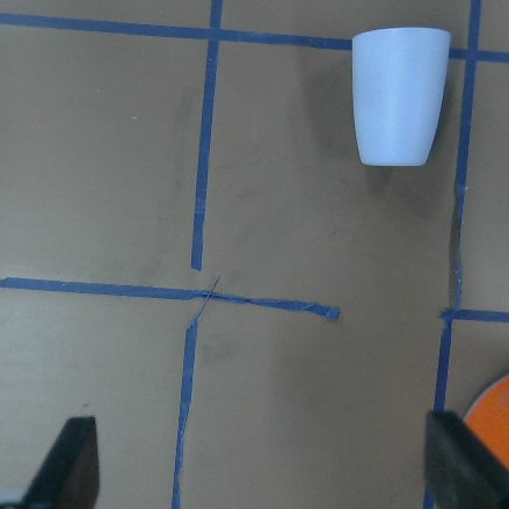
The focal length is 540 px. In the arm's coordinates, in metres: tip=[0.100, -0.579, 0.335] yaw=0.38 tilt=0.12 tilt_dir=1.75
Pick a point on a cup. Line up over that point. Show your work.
Cup: pixel (399, 63)
Spot straight below the gripper: (226, 300)
Gap right in the image ≈ 0.139 m
Gap up in the image ≈ 0.192 m
Image right, in the arm's axes = (cos(yaw), sin(yaw)) = (cos(0.38), sin(0.38)) = (0.929, 0.371)
Image up, in the arm's axes = (-sin(yaw), cos(yaw)) = (-0.371, 0.929)
Move = gap right × image right + gap up × image up = 0.139 × (0.929, 0.371) + 0.192 × (-0.371, 0.929) = (0.058, 0.230) m
New position = tip + move = (0.100, -0.579) + (0.058, 0.230) = (0.158, -0.349) m
Length of the move = √(0.058² + 0.230²) = 0.237 m
Lined up before the move (within 0.02 m)? 0.237 ≥ 0.02, so no
